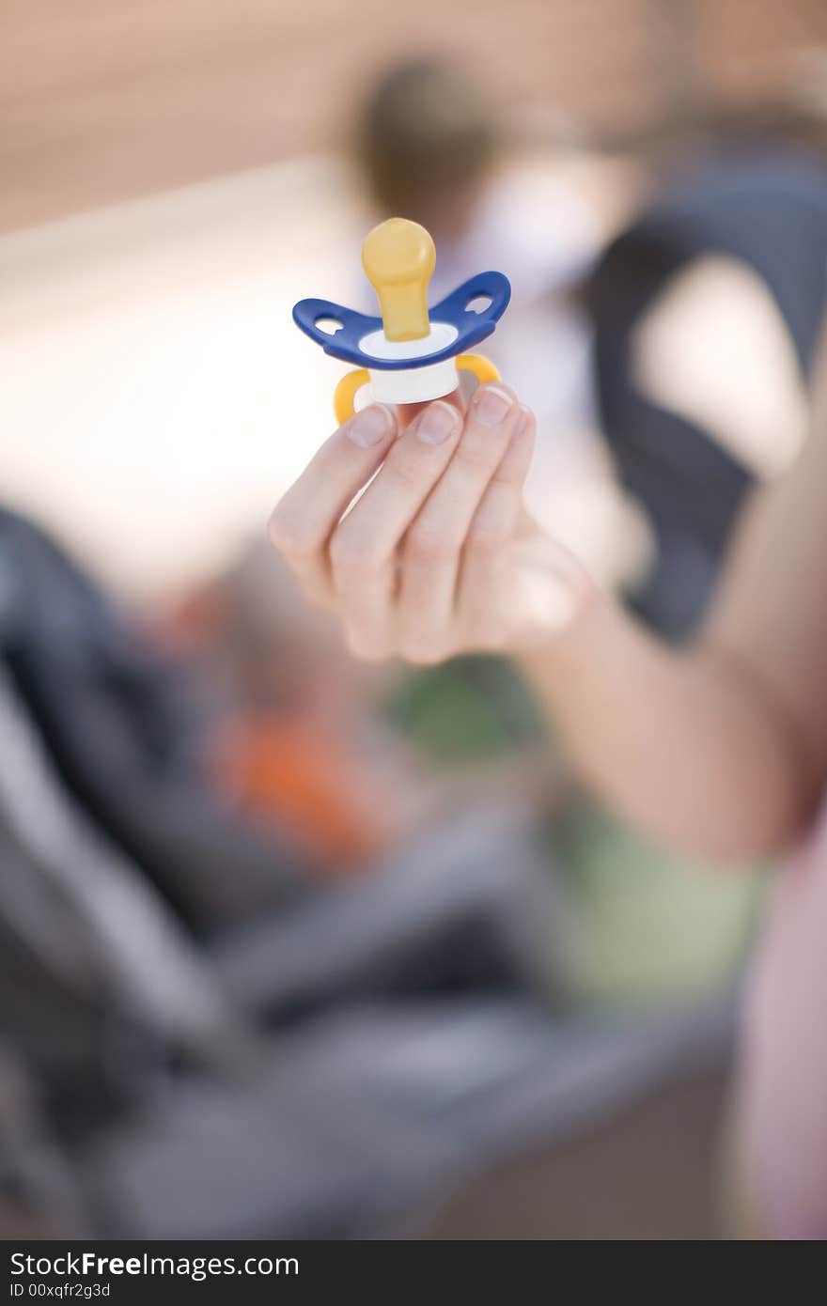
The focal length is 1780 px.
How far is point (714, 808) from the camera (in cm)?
49.5
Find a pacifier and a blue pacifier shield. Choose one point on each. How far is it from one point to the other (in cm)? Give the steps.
Pacifier: at (405, 323), depth ≈ 34.9 cm
Blue pacifier shield: at (439, 314), depth ≈ 35.9 cm
Offset in the image plane ≈ 0.8 cm
Depth offset = 35.9 - 34.9 = 1.0 cm
Total distance = √(offset in the image plane² + depth offset²) = √(0.8² + 1.0²) = 1.3 cm
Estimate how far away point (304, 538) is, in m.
0.36
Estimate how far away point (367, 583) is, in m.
0.37
